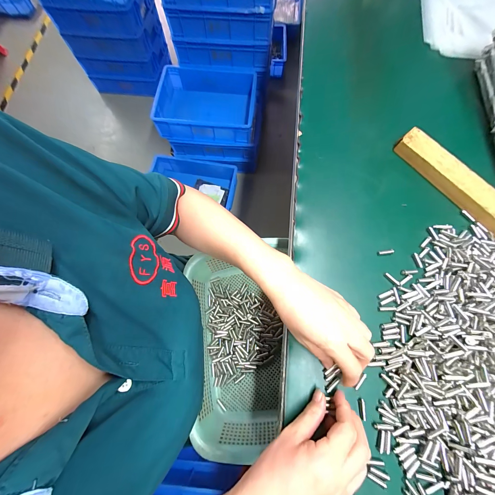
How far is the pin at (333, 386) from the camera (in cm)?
28.0
